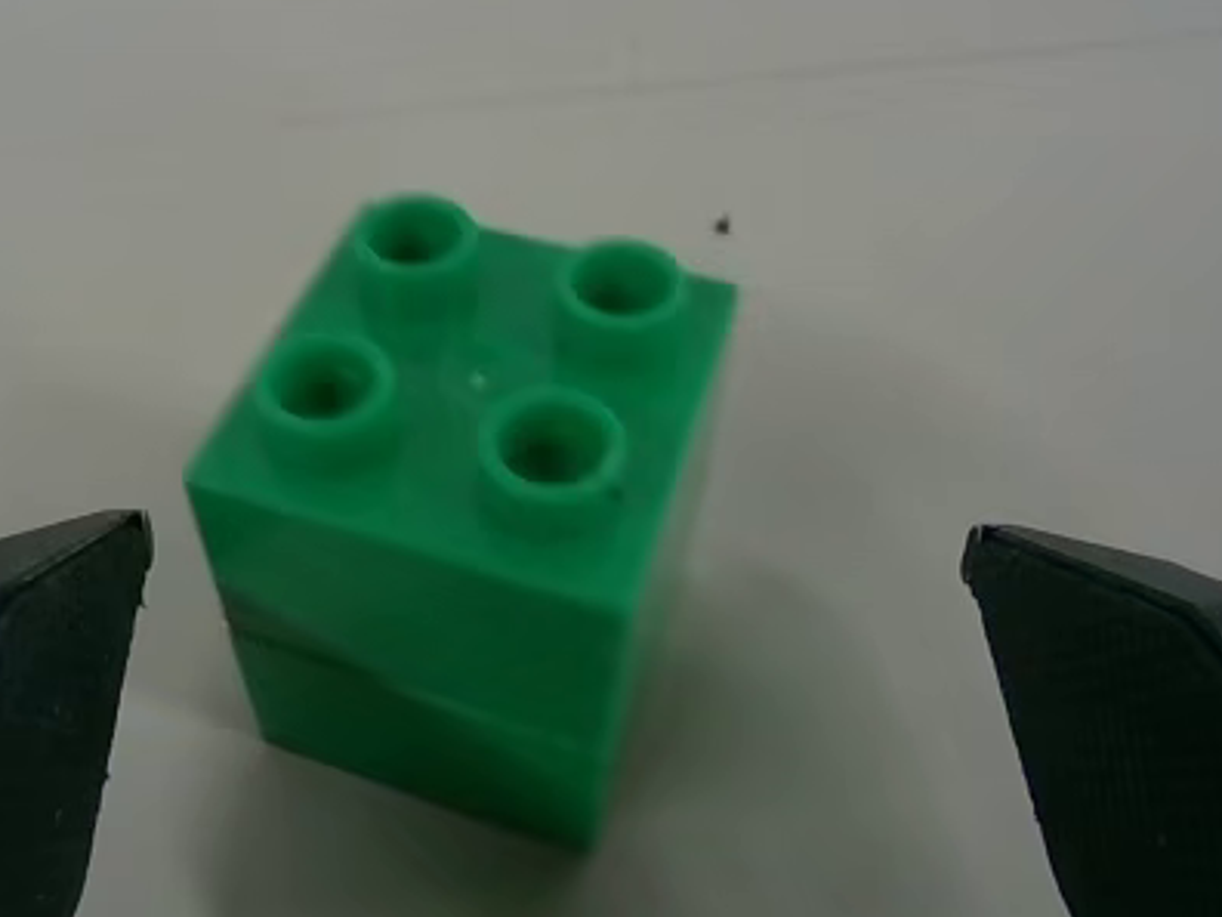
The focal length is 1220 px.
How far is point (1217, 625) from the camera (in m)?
0.07
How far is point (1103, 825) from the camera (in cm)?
8.0
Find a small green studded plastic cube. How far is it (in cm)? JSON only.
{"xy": [473, 498], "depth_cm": 8.9}
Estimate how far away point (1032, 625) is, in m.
0.09
